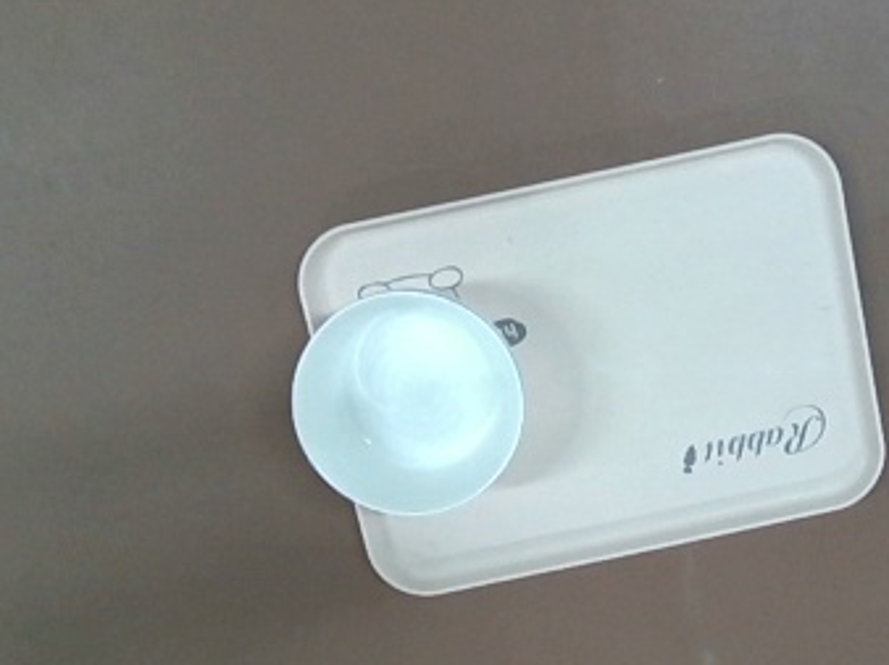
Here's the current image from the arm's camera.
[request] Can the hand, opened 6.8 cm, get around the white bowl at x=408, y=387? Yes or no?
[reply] no
